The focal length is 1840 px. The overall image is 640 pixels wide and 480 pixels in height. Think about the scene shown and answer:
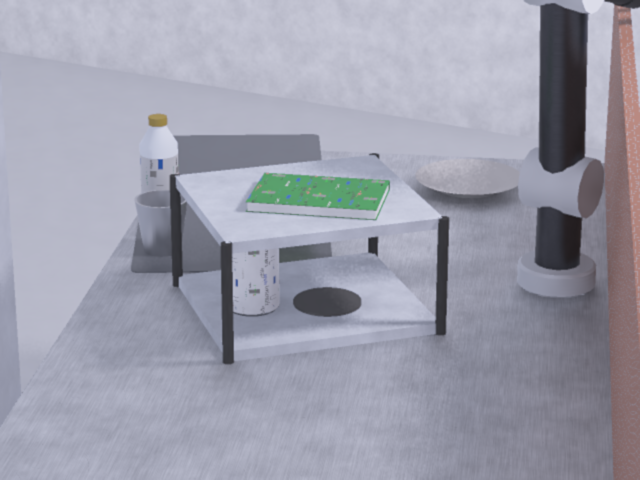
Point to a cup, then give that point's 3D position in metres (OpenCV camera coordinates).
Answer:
(157, 221), at (-0.241, -0.027, 2.729)

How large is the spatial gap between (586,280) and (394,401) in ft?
1.460

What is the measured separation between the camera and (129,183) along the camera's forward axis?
487.1cm

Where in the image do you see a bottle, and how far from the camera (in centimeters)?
(157, 155), 290.1 centimeters

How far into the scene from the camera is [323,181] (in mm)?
2534

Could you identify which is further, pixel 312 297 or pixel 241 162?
pixel 241 162

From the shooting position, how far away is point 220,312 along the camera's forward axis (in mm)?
2531

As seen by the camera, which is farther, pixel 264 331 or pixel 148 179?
pixel 148 179

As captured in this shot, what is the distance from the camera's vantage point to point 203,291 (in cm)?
260.0

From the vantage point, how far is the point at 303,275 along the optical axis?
2656mm

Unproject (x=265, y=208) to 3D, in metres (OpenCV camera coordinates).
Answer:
(-0.073, -0.042, 2.458)

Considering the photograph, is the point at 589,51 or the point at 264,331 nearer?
the point at 264,331

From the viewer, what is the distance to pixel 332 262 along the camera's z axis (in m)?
2.702

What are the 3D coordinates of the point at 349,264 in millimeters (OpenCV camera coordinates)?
(43, 36, 2695)

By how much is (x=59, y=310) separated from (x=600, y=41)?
179.0 centimetres

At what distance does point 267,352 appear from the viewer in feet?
7.976

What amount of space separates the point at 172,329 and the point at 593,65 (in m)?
2.793

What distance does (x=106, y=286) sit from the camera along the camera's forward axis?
2656 millimetres

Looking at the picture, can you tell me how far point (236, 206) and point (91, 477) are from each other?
1.648ft
